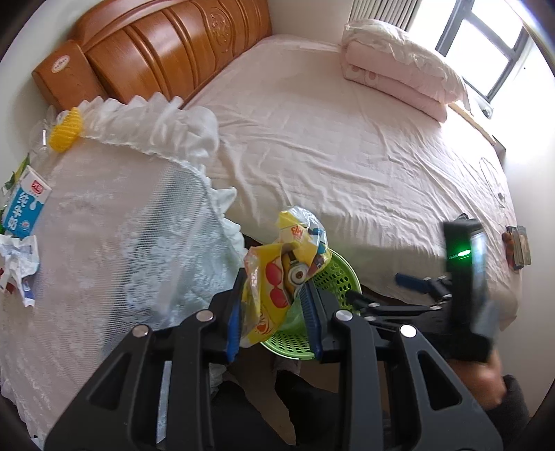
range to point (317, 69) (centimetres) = 87
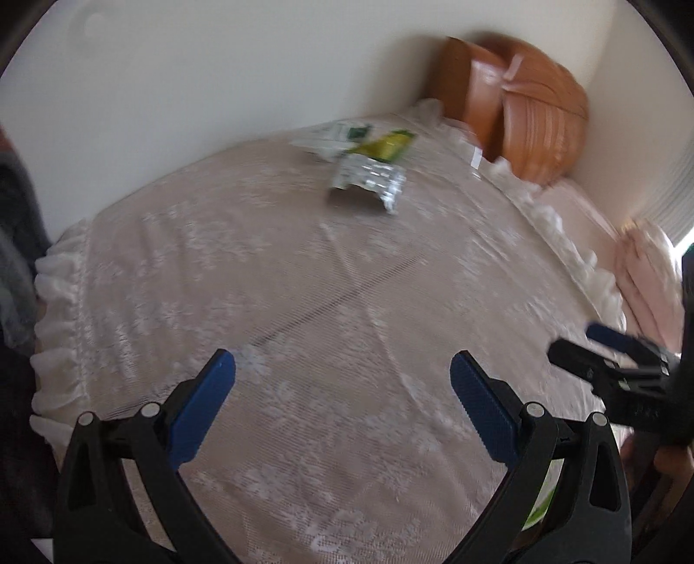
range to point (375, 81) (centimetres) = 36
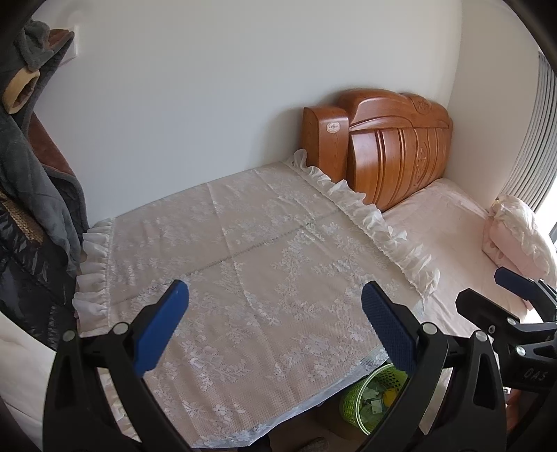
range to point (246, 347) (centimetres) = 29
